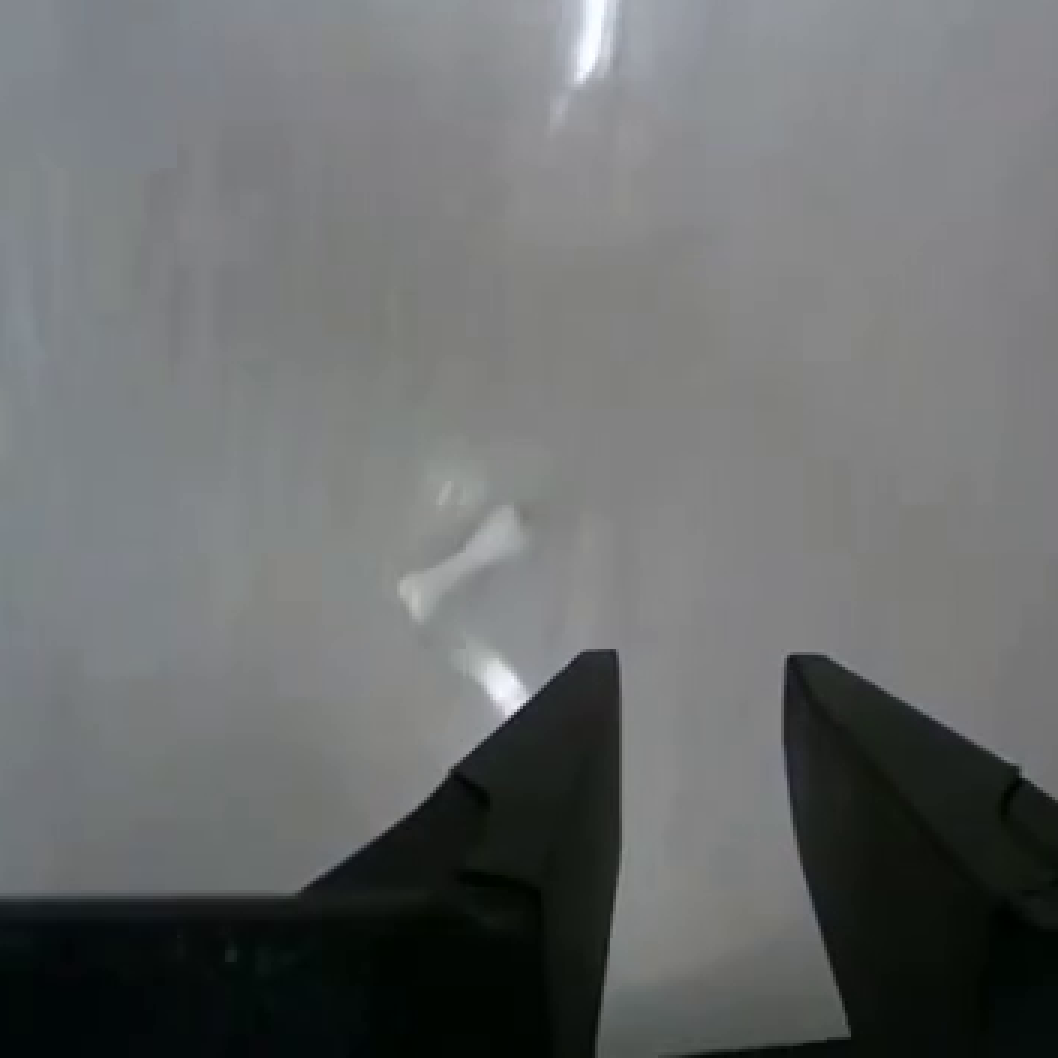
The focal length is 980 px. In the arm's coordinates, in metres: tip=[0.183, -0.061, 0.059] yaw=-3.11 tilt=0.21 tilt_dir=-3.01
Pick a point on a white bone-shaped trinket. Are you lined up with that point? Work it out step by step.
White bone-shaped trinket: pixel (461, 566)
Spot straight below the gripper: (601, 520)
Offset right in the image ≈ -0.024 m
Offset up in the image ≈ -0.006 m
Image right, in the arm's axes = (cos(yaw), sin(yaw)) = (cos(-3.11), sin(-3.11)) = (-1.000, -0.032)
Image up, in the arm's axes = (-sin(yaw), cos(yaw)) = (0.032, -1.000)
Move = offset right * image right + offset up * image up = -0.024 * (-1.000, -0.032) + (-0.006) * (0.032, -1.000) = (0.024, 0.007) m
Target = tip + move = (0.183, -0.061) + (0.024, 0.007) = (0.207, -0.054) m
Length of the move = sqrt(0.024^2 + 0.007^2) = 0.025 m
Lined up (within 0.02 m)? 0.025 >= 0.02, so no
